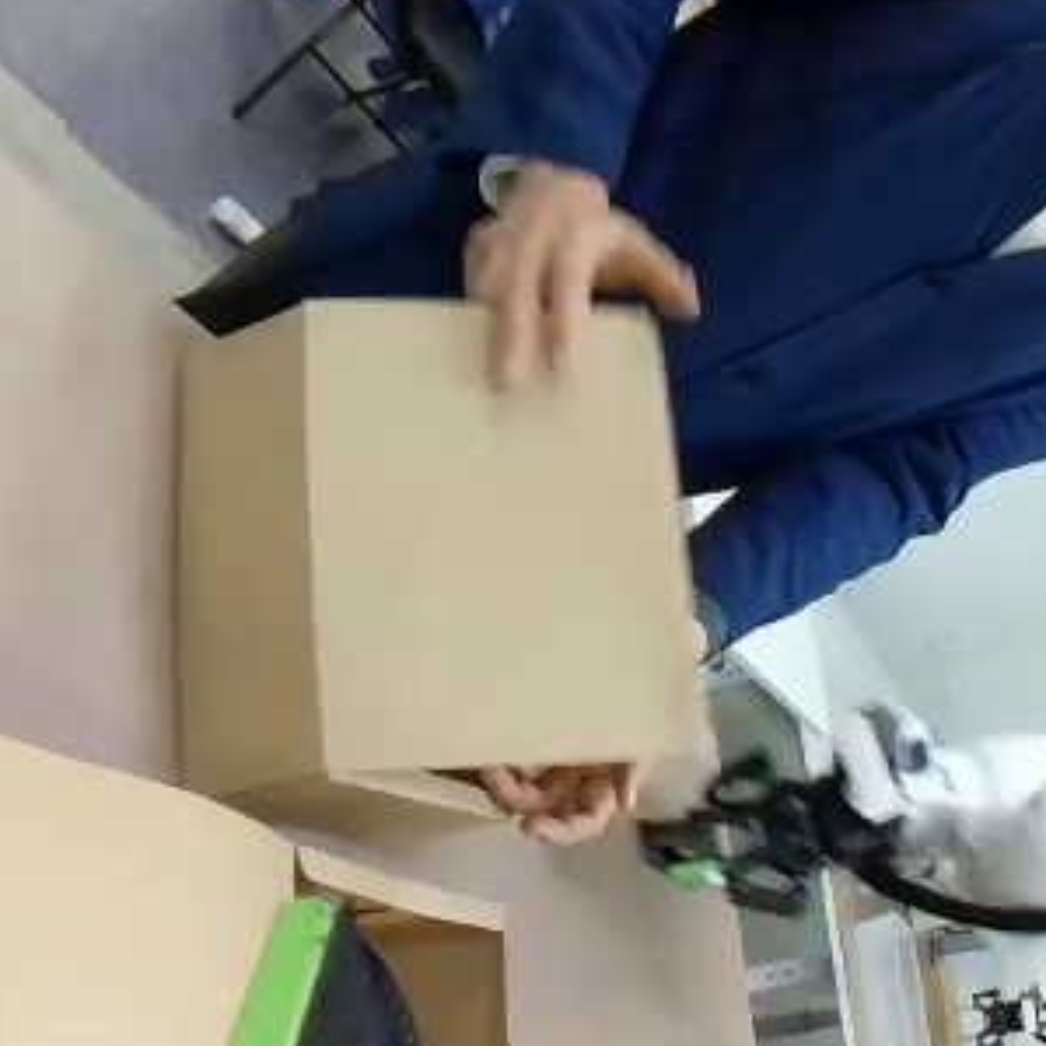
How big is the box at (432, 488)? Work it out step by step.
Actual size ≈ 27.1 cm
Edges: (424, 305), (447, 822)
Size in the image = √((447 - 424)² + (822 - 305)²) = 518 px
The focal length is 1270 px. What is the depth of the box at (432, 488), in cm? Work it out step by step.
Depth = focal length · actual size / size in the image = 1270 · 27.1 / 518 = 66.4 cm
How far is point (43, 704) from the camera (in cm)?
49.5
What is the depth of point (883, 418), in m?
0.872
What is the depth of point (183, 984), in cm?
40.4
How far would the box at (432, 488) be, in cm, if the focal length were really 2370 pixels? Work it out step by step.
Depth = focal length · actual size / size in the image = 2370 · 27.1 / 518 = 124.0 cm
